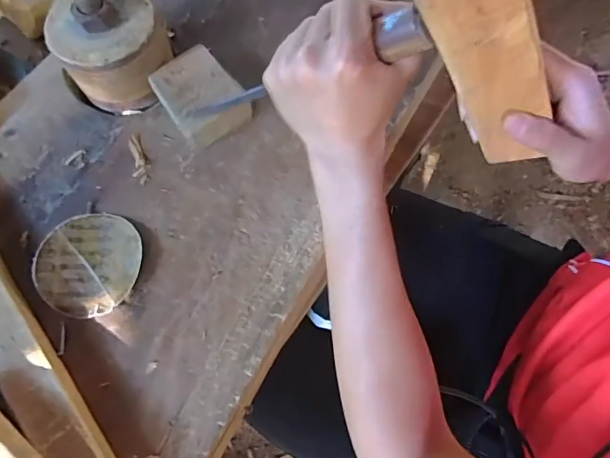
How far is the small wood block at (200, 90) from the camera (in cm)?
44.4
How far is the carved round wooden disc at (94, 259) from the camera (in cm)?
39.5
